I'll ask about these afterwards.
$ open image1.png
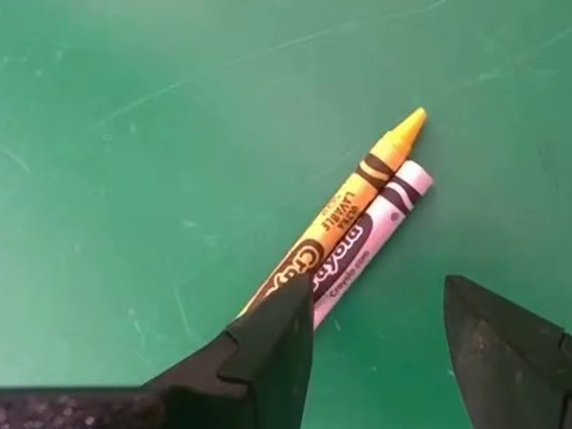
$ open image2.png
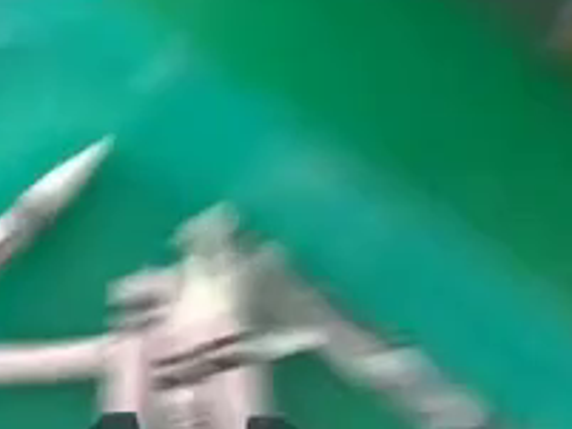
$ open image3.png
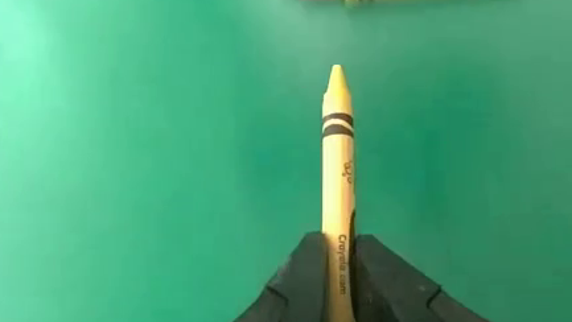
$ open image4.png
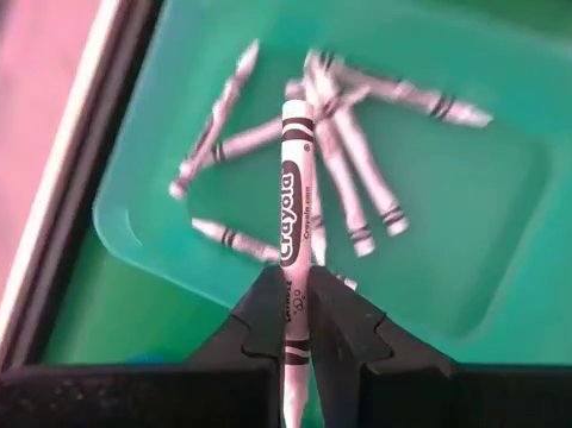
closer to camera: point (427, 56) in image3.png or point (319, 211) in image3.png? Looks like point (319, 211) in image3.png.
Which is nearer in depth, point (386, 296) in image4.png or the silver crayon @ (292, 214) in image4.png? The silver crayon @ (292, 214) in image4.png, by the look of it.
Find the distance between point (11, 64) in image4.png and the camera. 996 mm.
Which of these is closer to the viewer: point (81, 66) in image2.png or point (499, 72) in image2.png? That's point (81, 66) in image2.png.
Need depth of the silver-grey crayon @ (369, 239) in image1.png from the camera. Roughly 110 mm.
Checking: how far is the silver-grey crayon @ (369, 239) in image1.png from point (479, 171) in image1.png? I get 34 mm.
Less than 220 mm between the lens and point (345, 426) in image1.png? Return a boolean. true
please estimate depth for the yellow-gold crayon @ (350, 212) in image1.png Its depth is about 112 mm.
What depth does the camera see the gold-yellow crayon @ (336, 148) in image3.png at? It's about 107 mm away.
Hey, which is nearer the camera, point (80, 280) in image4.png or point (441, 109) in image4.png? I'd say point (441, 109) in image4.png.
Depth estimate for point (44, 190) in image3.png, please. About 160 mm from the camera.
